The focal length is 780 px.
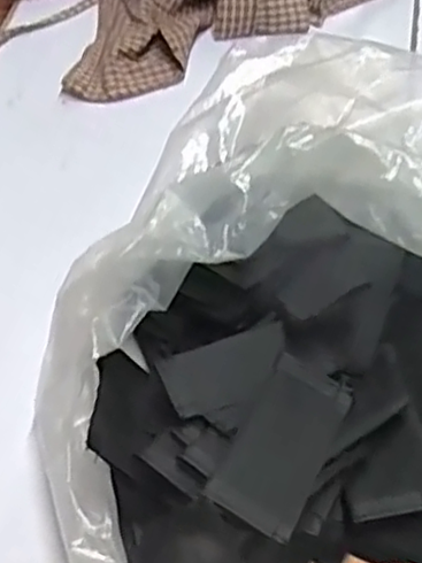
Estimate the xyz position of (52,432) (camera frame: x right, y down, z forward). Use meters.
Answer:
(-0.094, 0.089, 0.453)

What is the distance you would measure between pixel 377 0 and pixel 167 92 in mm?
241

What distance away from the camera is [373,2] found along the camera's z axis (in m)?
0.773

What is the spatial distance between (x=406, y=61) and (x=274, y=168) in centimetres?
14.1

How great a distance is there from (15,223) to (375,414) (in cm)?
34.2

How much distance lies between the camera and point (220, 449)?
1.366 feet

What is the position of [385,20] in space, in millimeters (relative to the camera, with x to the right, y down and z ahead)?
(170, -254, 772)

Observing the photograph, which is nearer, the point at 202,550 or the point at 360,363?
the point at 202,550

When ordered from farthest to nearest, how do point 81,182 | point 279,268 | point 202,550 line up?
1. point 81,182
2. point 279,268
3. point 202,550

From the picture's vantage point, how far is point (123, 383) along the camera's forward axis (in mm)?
493

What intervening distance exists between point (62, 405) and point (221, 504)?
0.117 meters

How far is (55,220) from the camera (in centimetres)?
65.4

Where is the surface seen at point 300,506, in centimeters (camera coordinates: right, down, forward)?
(4.6, 11.6, 40.0)

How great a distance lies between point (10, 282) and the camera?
635 millimetres

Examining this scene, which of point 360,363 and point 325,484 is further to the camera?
point 360,363

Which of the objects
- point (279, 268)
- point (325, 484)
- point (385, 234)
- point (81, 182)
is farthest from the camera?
point (81, 182)

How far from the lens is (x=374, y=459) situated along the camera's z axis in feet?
1.452

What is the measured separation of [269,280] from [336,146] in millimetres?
96

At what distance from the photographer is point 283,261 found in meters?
0.516

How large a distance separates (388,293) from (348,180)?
79mm

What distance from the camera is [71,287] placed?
45.4cm

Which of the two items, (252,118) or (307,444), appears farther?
(252,118)

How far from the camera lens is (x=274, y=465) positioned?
0.411m
